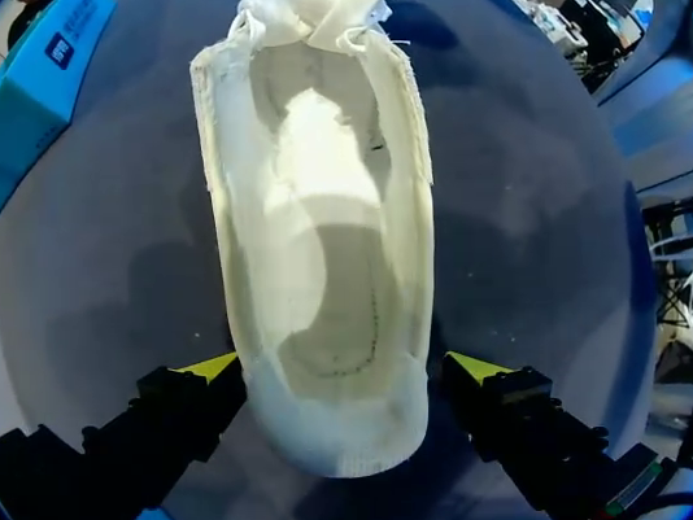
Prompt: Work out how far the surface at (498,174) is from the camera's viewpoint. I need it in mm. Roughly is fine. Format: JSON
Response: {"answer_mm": 181}

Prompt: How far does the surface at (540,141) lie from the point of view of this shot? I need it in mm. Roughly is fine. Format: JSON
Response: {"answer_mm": 186}

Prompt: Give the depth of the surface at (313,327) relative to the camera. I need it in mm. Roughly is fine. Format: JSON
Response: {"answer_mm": 148}

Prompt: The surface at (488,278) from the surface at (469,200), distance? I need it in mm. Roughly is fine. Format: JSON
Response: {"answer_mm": 56}

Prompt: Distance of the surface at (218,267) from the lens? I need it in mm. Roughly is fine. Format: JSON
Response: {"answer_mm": 168}

